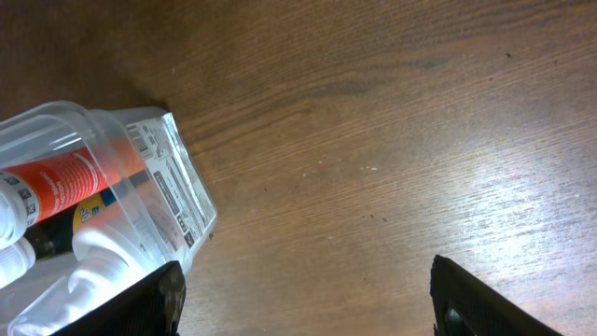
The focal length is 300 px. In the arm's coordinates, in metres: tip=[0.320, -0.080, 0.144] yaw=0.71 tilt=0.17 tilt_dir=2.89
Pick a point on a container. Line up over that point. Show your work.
Container: pixel (150, 230)
Where the gripper would land: (316, 156)
Error right in the image ≈ -0.091 m
Error up in the image ≈ -0.023 m
Image right, in the arm's axes = (cos(yaw), sin(yaw)) = (cos(0.71), sin(0.71)) = (0.758, 0.652)
Image up, in the arm's axes = (-sin(yaw), cos(yaw)) = (-0.652, 0.758)
Move = error right * image right + error up * image up = -0.091 * (0.758, 0.652) + (-0.023) * (-0.652, 0.758) = (-0.054, -0.077) m
Goal = tip + move = (0.320, -0.080) + (-0.054, -0.077) = (0.266, -0.157) m
Distance to move = sqrt((-0.054)^2 + (-0.077)^2) = 0.094 m
Already lined up (within 0.02 m)? 0.094 >= 0.02, so no
